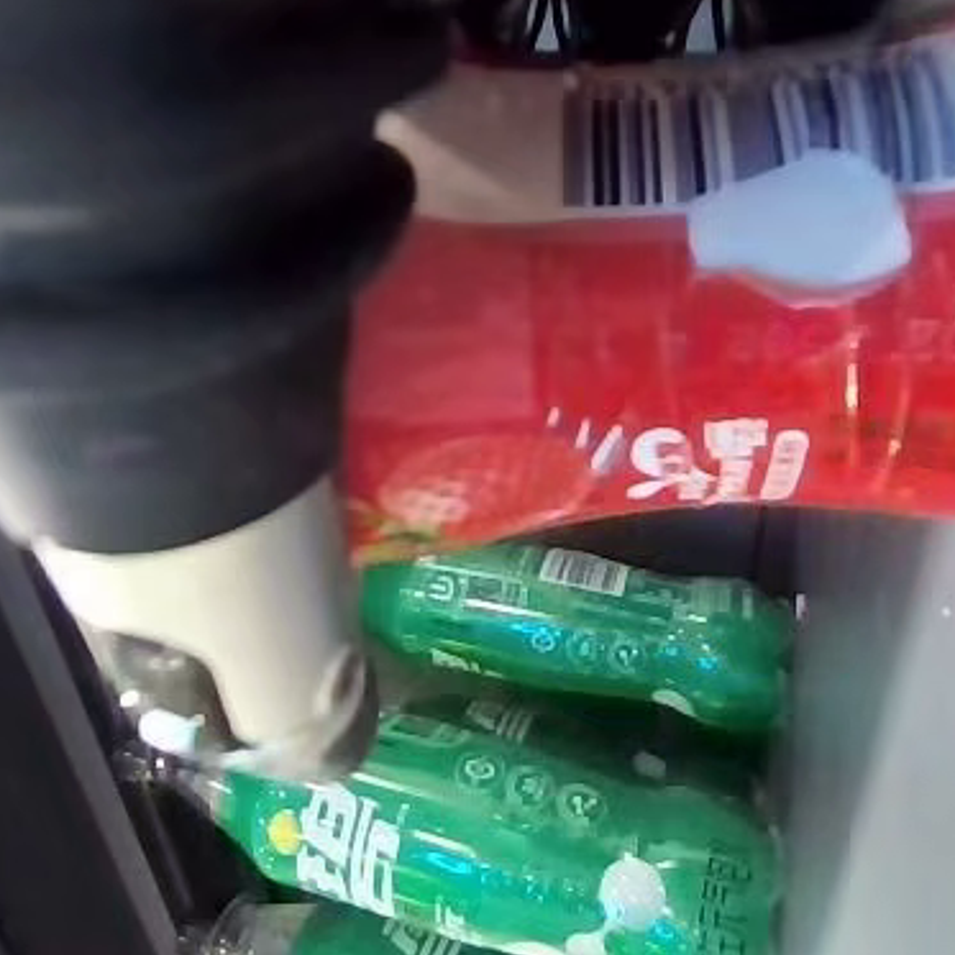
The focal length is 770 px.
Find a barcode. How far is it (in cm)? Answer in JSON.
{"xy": [577, 569], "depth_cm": 30.3}
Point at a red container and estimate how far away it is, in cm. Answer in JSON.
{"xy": [559, 369], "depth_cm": 7.7}
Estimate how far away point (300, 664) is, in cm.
7.8
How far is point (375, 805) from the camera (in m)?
0.221
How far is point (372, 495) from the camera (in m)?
0.082
